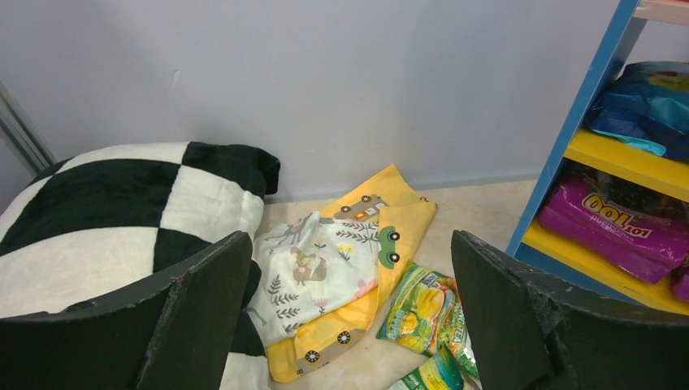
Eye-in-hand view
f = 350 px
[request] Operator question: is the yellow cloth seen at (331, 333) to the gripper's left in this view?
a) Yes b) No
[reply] a
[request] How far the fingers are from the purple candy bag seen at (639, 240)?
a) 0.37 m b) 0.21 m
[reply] a
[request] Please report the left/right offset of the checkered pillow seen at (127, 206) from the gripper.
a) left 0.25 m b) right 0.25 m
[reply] a
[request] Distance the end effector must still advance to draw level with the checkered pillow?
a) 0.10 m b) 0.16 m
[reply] b
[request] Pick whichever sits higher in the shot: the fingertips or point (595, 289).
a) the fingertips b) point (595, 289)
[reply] a
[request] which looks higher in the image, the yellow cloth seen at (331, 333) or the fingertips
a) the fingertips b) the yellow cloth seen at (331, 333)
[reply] a
